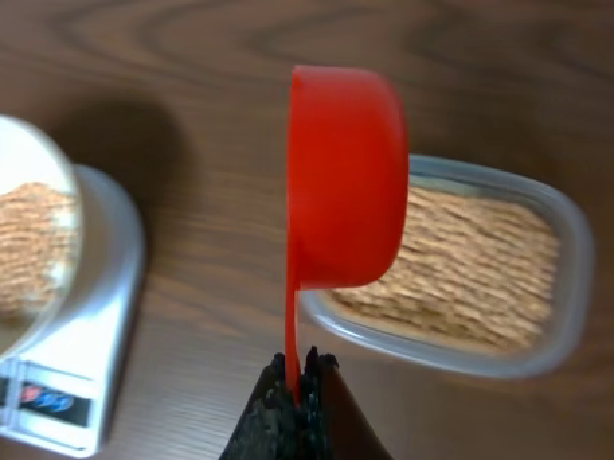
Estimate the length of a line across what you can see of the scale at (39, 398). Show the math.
True span ≈ 19.7 cm
Opposite edges: (2, 436), (140, 228)
Span in pixels = √((140 − 2)² + (436 − 228)²) = 250 px
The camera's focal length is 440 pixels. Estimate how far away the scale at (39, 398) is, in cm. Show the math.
Distance = focal length × true span / span in pixels = 440 × 19.7 / 250 = 34.7 cm
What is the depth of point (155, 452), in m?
0.335
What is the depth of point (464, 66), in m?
0.343
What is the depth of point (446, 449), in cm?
30.5
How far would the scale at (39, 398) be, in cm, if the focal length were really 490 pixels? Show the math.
Distance = focal length × true span / span in pixels = 490 × 19.7 / 250 = 38.6 cm
